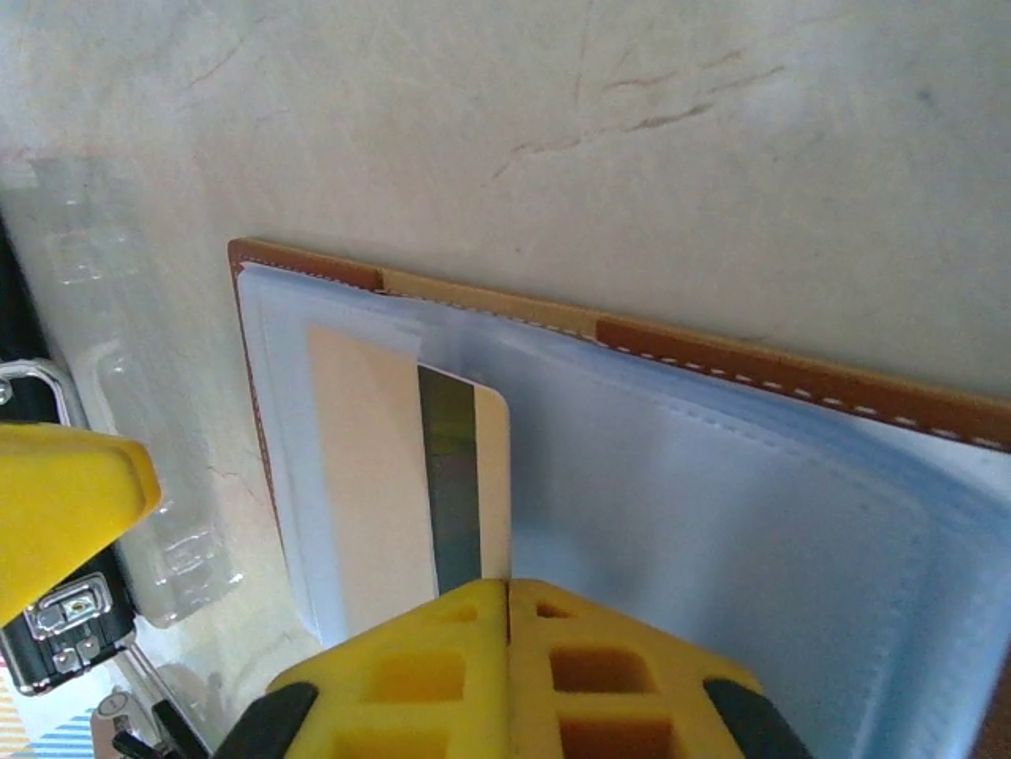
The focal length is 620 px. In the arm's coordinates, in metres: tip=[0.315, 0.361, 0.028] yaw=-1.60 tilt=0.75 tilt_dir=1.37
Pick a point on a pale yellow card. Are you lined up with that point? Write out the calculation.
Pale yellow card: pixel (379, 475)
Where the gripper would land, going straight down: (550, 583)
Offset right in the picture: about -0.041 m
Offset up in the picture: about 0.007 m
Picture right, in the arm's axes = (cos(yaw), sin(yaw)) = (cos(-1.60), sin(-1.60)) = (-0.029, -1.000)
Picture up, in the arm's axes = (-sin(yaw), cos(yaw)) = (1.000, -0.029)
Move = offset right * picture right + offset up * picture up = -0.041 * (-0.029, -1.000) + 0.007 * (1.000, -0.029) = (0.008, 0.041) m
Goal = tip + move = (0.315, 0.361) + (0.008, 0.041) = (0.323, 0.402) m
Distance to move = sqrt(0.008^2 + 0.041^2) = 0.042 m
Lined up (within 0.02 m)? 0.042 >= 0.02, so no
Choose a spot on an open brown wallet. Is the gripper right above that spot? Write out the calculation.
Open brown wallet: pixel (741, 508)
Where the gripper would land, going straight down: (550, 583)
Offset right in the picture: about 0.028 m
Offset up in the picture: about 0.025 m
Picture right, in the arm's axes = (cos(yaw), sin(yaw)) = (cos(-1.60), sin(-1.60)) = (-0.029, -1.000)
Picture up, in the arm's axes = (-sin(yaw), cos(yaw)) = (1.000, -0.029)
Move = offset right * picture right + offset up * picture up = 0.028 * (-0.029, -1.000) + 0.025 * (1.000, -0.029) = (0.024, -0.029) m
Goal = tip + move = (0.315, 0.361) + (0.024, -0.029) = (0.339, 0.332) m
Distance to move = sqrt(0.024^2 + (-0.029)^2) = 0.038 m
Lined up (within 0.02 m)? 0.038 >= 0.02, so no
